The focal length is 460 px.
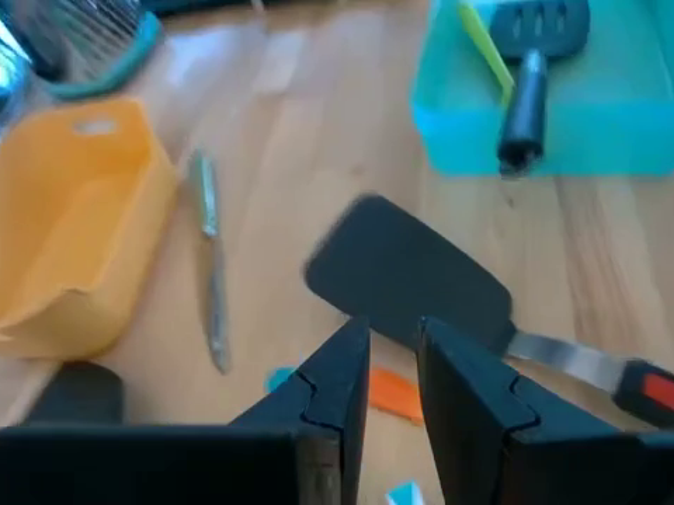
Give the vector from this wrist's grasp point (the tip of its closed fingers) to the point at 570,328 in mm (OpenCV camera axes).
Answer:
(124, 25, 152)

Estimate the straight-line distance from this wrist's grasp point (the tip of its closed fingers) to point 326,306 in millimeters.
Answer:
205

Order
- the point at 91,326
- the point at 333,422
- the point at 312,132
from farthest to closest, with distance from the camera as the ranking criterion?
1. the point at 312,132
2. the point at 91,326
3. the point at 333,422

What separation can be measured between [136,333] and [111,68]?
0.360 metres

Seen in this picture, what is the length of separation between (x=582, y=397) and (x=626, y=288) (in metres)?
0.075

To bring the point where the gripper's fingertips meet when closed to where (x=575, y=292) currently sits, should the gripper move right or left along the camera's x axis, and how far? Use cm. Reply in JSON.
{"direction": "right", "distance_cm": 13.3}

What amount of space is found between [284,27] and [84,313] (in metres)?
0.406

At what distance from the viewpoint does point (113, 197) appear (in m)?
0.439

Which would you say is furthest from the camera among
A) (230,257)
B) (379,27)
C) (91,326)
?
(379,27)

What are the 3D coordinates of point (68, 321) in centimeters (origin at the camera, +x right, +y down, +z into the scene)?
(-17.1, 4.4, 29.1)

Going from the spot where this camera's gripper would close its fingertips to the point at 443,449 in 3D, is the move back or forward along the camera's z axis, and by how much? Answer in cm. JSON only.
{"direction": "back", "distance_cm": 2.6}

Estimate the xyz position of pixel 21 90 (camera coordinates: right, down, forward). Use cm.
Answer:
(-41.5, -21.4, 60.5)

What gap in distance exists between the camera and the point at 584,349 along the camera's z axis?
0.242 metres

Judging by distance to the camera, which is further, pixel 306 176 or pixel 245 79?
pixel 245 79

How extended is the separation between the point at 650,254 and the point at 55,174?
0.491m

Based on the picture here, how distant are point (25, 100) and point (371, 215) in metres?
0.558

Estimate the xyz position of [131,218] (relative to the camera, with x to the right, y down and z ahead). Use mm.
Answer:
(-152, -25, 340)

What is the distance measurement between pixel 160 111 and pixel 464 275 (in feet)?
1.290

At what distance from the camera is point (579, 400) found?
23.9 centimetres

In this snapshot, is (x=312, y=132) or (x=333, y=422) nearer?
(x=333, y=422)

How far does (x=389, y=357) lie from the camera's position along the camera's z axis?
0.920 feet

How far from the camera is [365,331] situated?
0.096m

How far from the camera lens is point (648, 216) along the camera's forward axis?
28.8 centimetres

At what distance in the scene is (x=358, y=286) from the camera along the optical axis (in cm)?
27.3

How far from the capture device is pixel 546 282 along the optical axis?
0.281 meters

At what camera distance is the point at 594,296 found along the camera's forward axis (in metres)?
0.268

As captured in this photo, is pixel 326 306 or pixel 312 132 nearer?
pixel 326 306
